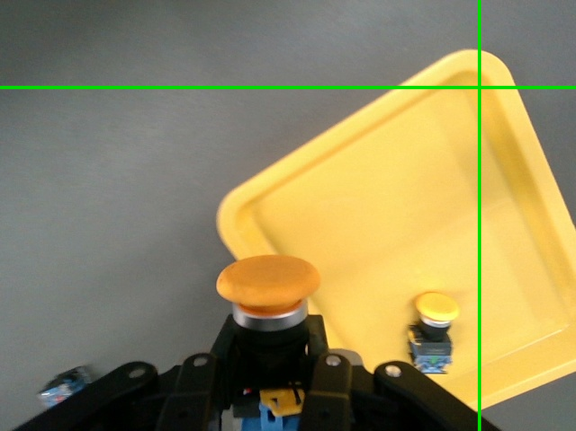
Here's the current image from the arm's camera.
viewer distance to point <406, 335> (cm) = 37
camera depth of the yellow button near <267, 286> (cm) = 12
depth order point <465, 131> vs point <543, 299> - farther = point <543, 299>
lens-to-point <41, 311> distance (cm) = 38
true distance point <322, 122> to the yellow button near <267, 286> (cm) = 21
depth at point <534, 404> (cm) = 40
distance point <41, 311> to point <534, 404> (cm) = 57
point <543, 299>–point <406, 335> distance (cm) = 14
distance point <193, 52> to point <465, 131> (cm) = 24
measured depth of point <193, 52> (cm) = 29
